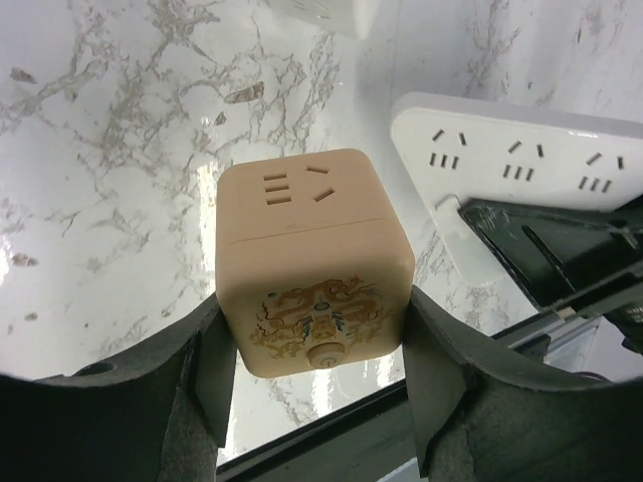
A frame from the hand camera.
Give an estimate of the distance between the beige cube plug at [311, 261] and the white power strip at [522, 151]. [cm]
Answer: ~16.1 cm
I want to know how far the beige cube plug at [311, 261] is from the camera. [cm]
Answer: ~10.3 cm
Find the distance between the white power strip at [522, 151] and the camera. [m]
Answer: ~0.209 m
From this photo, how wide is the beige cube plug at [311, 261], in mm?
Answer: ~53 mm
